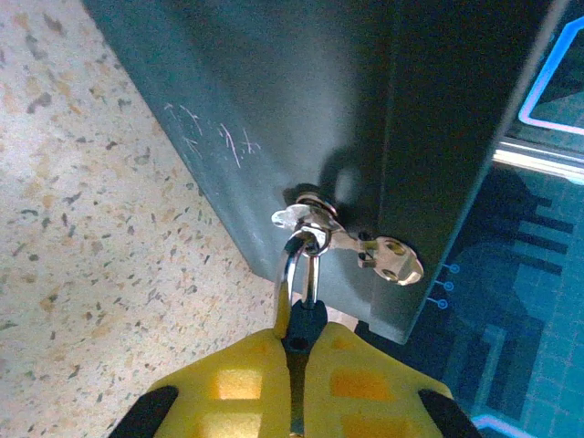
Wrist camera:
the speckled table at column 82, row 228 distance from lens:
81 mm
lens-to-pixel column 418, row 255 distance:
78 mm
Distance (pixel column 418, row 255, the speckled table at column 82, row 228):
76 mm
depth difference (pixel column 93, row 254 farther than pixel column 16, row 188):
20 mm
measured depth of pixel column 269, row 153:
76 mm
pixel column 334, row 395 depth:
61 mm
pixel column 341, row 194 distance to camera:
75 mm
